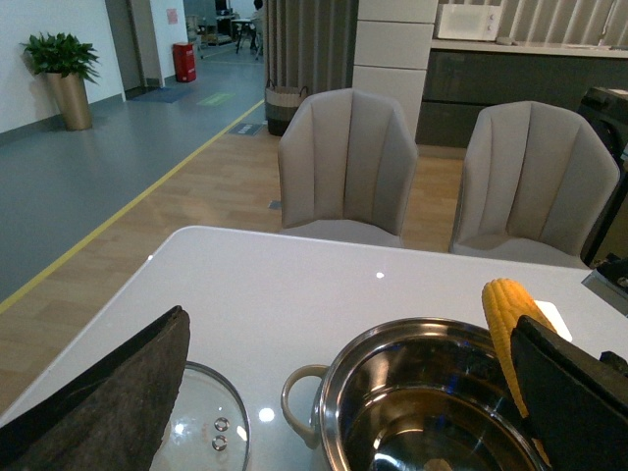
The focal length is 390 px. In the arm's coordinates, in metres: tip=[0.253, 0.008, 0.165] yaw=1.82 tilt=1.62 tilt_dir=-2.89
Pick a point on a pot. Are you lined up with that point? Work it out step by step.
Pot: pixel (338, 392)
Spot straight below the gripper: below the picture
Error right in the picture ≈ 0.020 m
Error up in the picture ≈ 0.175 m
Picture right, in the arm's axes = (cos(yaw), sin(yaw)) = (cos(1.82), sin(1.82)) = (-0.247, 0.969)
Picture up, in the arm's axes = (-sin(yaw), cos(yaw)) = (-0.969, -0.247)
Move = error right × picture right + error up × picture up = 0.020 × (-0.247, 0.969) + 0.175 × (-0.969, -0.247) = (-0.175, -0.024) m
Goal = tip + move = (0.253, 0.008) + (-0.175, -0.024) = (0.078, -0.016) m
Distance to move = √((-0.175)² + (-0.024)²) = 0.177 m
Lined up (within 0.02 m)? 0.177 ≥ 0.02, so no
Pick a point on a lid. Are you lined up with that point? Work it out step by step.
Lid: pixel (201, 432)
Spot straight below the gripper: below the picture
Error right in the picture ≈ -0.130 m
Error up in the picture ≈ 0.224 m
Picture right, in the arm's axes = (cos(yaw), sin(yaw)) = (cos(1.82), sin(1.82)) = (-0.247, 0.969)
Picture up, in the arm's axes = (-sin(yaw), cos(yaw)) = (-0.969, -0.247)
Move = error right × picture right + error up × picture up = -0.130 × (-0.247, 0.969) + 0.224 × (-0.969, -0.247) = (-0.185, -0.181) m
Goal = tip + move = (0.253, 0.008) + (-0.185, -0.181) = (0.068, -0.173) m
Distance to move = √((-0.185)² + (-0.181)²) = 0.259 m
Lined up (within 0.02 m)? 0.259 ≥ 0.02, so no
